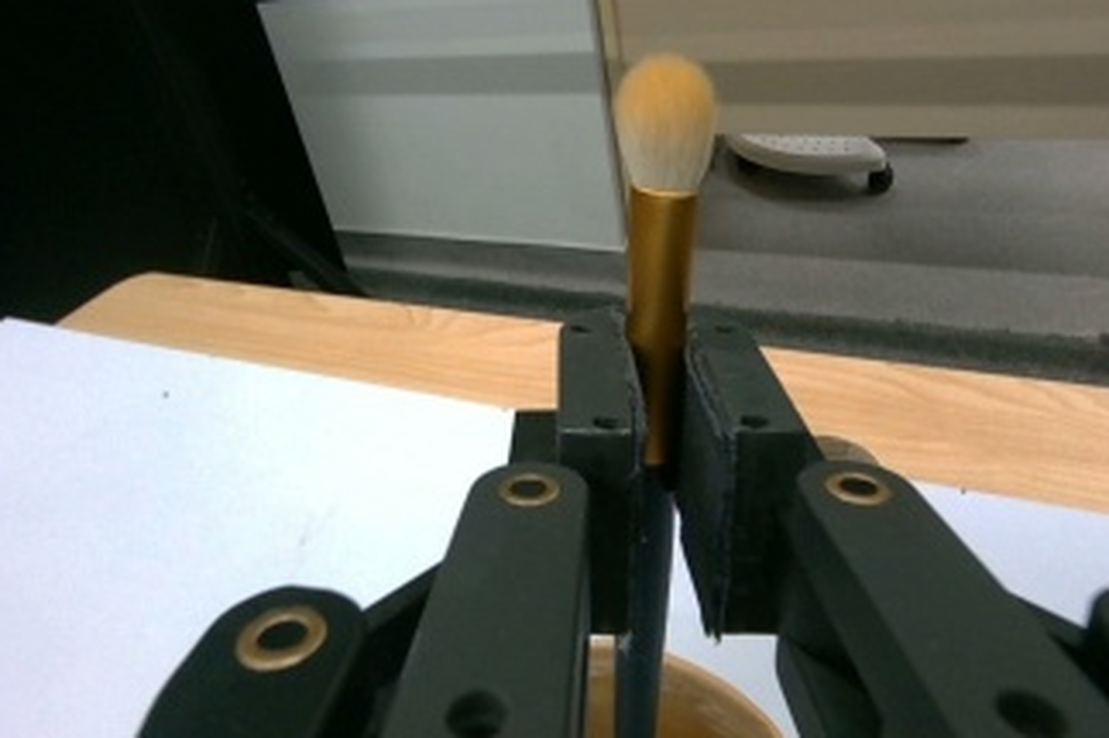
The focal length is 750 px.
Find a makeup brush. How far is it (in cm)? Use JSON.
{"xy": [667, 94], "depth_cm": 8.7}
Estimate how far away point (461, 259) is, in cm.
170.7
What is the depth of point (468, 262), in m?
1.71
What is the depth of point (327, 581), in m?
0.29
